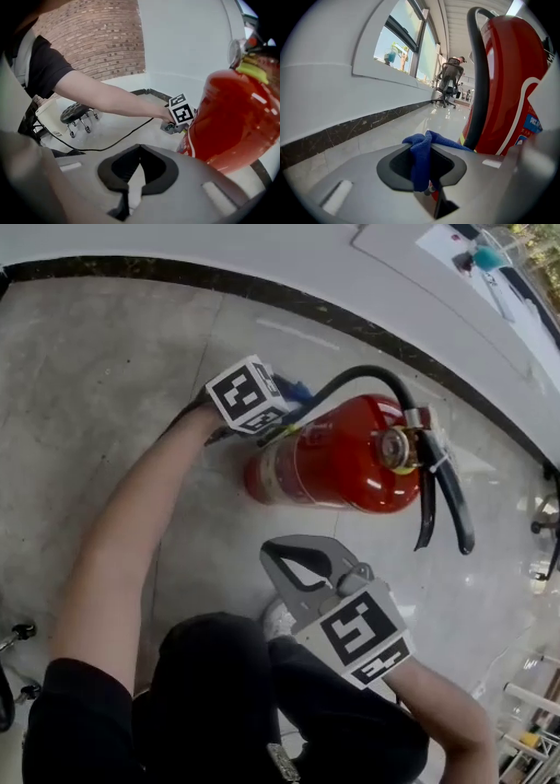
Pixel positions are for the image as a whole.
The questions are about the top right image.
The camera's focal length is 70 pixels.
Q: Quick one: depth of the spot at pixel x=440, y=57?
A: 2779mm
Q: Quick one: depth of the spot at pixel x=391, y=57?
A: 346mm
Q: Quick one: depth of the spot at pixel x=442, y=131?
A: 496mm
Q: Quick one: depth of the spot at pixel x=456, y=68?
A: 1207mm
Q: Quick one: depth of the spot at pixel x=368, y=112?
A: 312mm
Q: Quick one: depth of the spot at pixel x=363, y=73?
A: 223mm
